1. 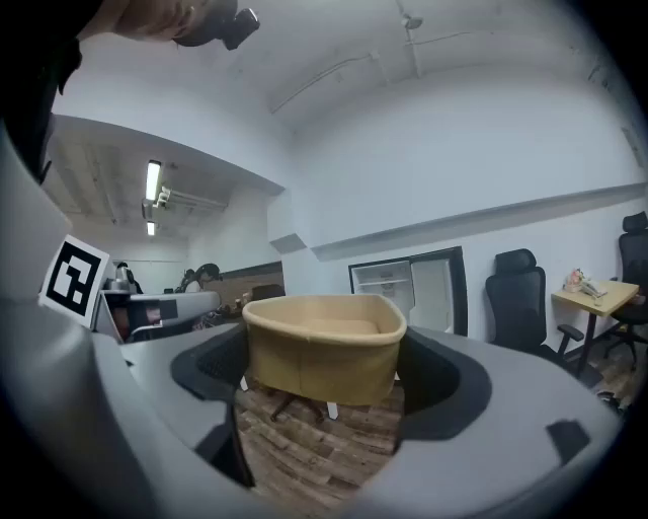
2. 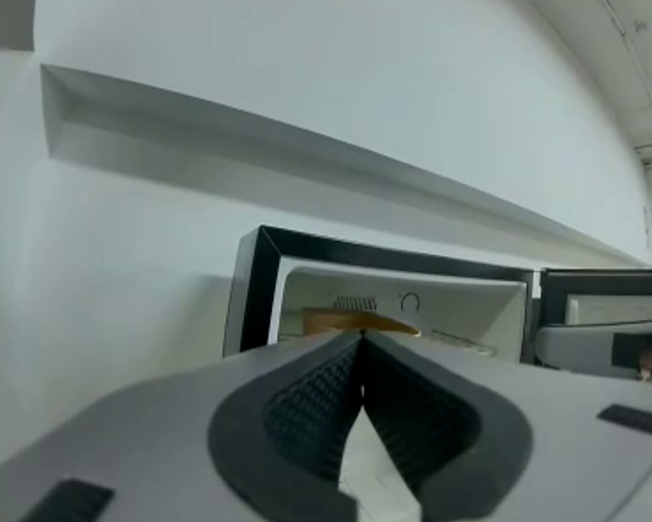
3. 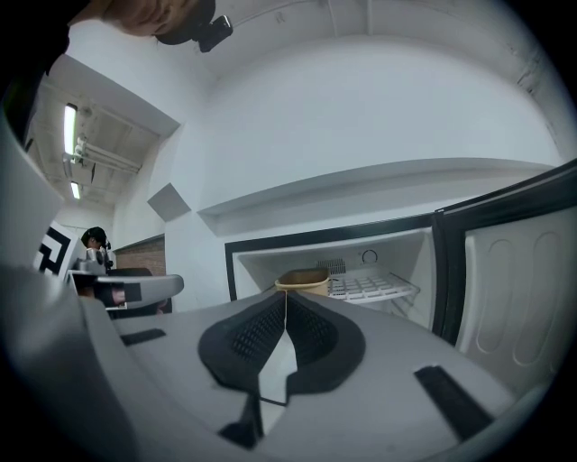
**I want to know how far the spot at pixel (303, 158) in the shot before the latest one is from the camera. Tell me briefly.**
Looks like 0.65m.

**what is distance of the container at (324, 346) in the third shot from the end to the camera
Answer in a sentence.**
That's 0.06m.

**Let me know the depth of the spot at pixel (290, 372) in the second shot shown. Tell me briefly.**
Roughly 0.08m from the viewpoint.

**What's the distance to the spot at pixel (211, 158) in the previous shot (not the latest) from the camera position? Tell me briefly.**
Estimated at 0.57m.

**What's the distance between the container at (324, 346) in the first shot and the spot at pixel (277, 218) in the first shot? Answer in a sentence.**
That's roughly 1.62m.

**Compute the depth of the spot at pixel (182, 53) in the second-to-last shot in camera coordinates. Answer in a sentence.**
It's about 0.39m away.

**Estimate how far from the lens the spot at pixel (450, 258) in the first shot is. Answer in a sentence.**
It's roughly 0.42m from the lens.

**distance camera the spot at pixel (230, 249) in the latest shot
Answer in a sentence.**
The camera is 0.28m from the spot at pixel (230, 249) in the latest shot.

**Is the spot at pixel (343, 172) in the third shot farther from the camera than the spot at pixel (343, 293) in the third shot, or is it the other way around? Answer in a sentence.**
The spot at pixel (343, 172) in the third shot is the more distant one.

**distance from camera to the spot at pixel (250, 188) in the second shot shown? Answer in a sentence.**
The camera is 0.61m from the spot at pixel (250, 188) in the second shot shown.

